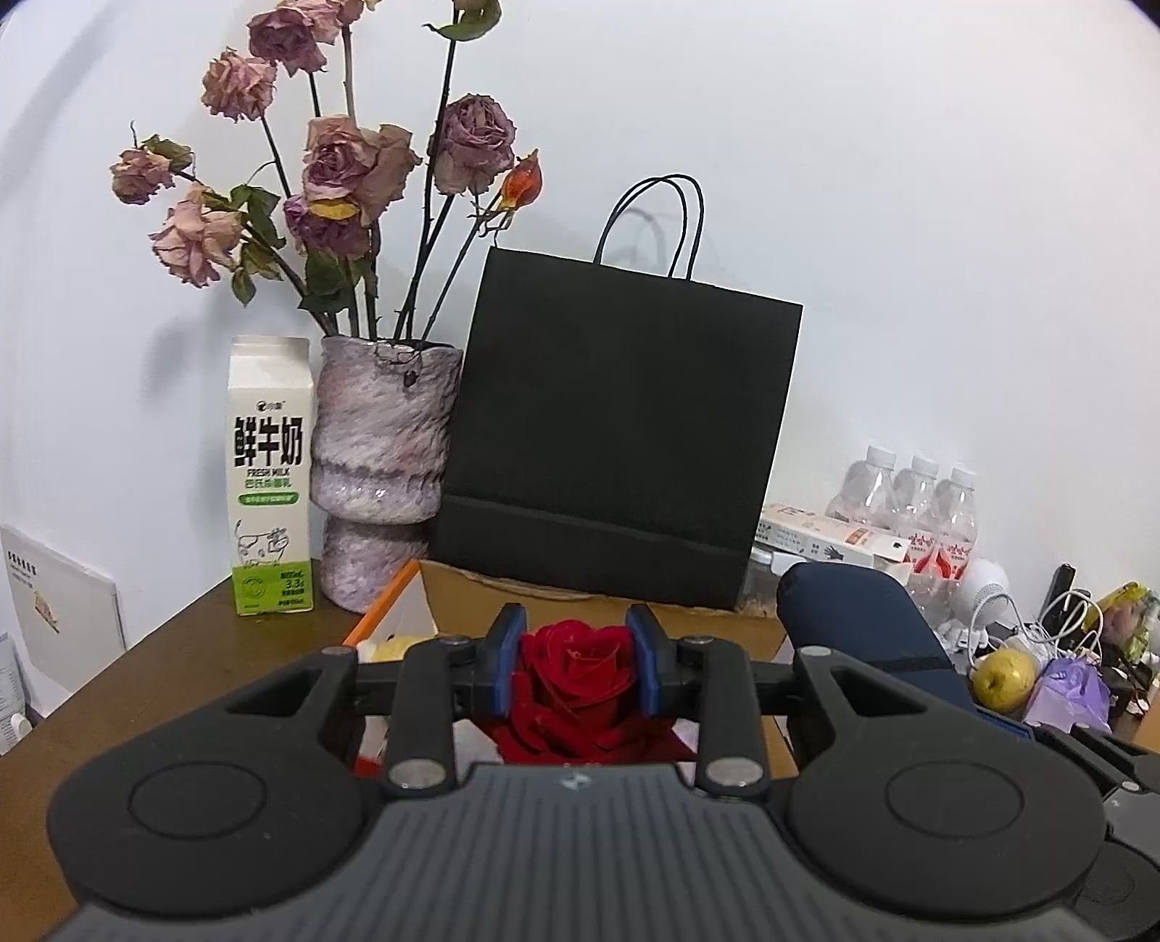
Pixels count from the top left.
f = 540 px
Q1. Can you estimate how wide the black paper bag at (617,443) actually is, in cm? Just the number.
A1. 25.3

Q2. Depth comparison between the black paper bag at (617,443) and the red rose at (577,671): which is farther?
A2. black paper bag

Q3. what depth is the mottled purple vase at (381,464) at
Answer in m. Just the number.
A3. 0.410

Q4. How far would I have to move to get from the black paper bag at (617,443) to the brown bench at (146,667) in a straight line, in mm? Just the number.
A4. 412

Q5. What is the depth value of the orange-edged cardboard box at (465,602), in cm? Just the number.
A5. 43.4

